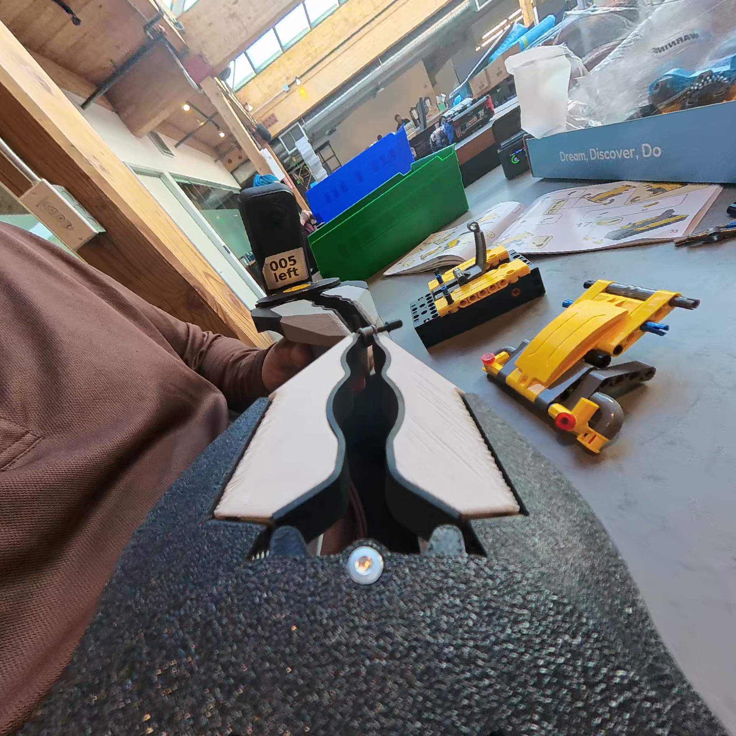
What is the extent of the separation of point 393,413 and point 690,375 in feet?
0.480

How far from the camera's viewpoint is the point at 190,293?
0.785m

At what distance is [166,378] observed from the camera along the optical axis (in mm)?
275

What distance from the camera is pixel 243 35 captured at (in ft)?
12.886

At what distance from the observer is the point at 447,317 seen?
0.850ft

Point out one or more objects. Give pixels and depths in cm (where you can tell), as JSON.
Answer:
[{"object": "yellow panel assembly", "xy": [577, 358], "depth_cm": 15.5}, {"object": "thin black pin", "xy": [386, 327]}, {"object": "yellow-and-black block assembly", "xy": [478, 294], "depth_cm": 24.2}, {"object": "open booklet", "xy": [557, 223], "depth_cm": 31.2}]

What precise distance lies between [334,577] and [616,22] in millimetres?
465

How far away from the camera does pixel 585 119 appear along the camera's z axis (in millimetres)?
328

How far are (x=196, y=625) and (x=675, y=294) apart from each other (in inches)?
8.10

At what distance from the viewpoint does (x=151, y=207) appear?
0.788 m

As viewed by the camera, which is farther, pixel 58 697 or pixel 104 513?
pixel 104 513

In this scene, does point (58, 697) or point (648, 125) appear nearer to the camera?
point (58, 697)

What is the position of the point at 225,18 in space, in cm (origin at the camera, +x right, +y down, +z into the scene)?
(-176.7, -434.1, 384.1)

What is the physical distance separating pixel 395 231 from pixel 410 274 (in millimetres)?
124

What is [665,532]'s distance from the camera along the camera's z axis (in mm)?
108

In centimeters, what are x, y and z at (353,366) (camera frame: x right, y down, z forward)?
(-0.6, -0.1, 12.1)

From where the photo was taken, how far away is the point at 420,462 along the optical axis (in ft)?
0.244
